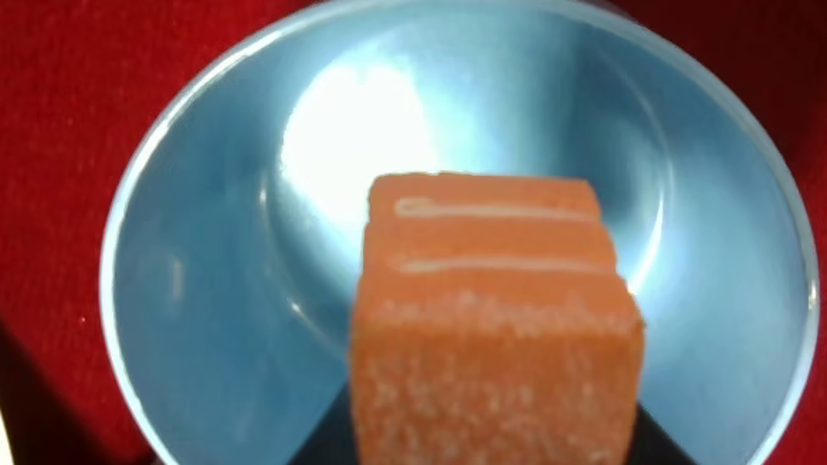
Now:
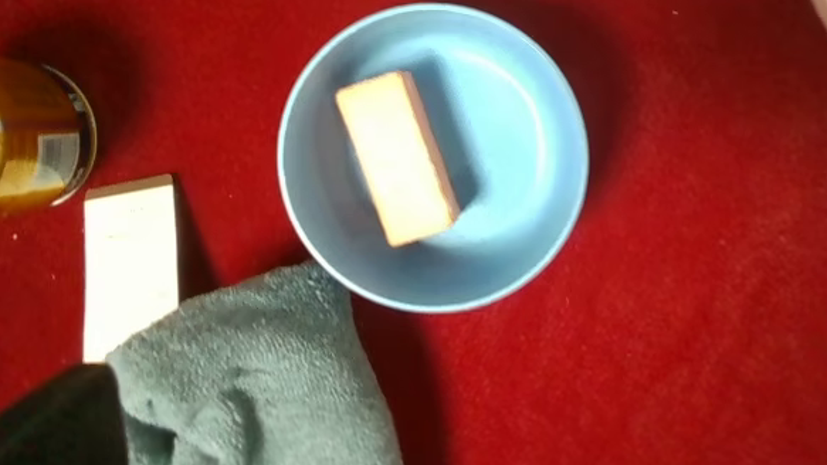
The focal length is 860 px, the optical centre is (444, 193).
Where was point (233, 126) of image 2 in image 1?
[65, 207]
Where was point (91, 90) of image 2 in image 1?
out of view
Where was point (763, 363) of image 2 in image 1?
out of view
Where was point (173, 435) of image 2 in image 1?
out of view
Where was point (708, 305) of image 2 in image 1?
out of view
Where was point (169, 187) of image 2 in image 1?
out of view
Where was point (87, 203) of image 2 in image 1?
out of view
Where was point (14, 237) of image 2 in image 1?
out of view
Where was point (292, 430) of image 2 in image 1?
out of view
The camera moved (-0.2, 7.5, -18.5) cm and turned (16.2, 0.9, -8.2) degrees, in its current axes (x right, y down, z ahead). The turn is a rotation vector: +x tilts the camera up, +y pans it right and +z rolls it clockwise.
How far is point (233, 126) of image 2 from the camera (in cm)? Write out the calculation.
In image 1: (65, 207)
Lens distortion: small
Without the rotation = (65, 207) rotated by (-16.2, -0.9, 8.2) degrees = (18, 399)
Shift in y = 399 - 126 = 273 px
Pixels from centre = 399 - 193 = 206 px
Depth = (focal length × move down - pixels from centre × move ahead) / shift = (860 × 7.5 - 206 × (-18.5)) / 273 = (6450 - (-3811)) / 273 = 10261 / 273 = 37.6 cm
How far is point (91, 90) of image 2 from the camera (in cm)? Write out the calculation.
In image 1: out of view, so can't triangulate
Depth ≈ 37.8 cm
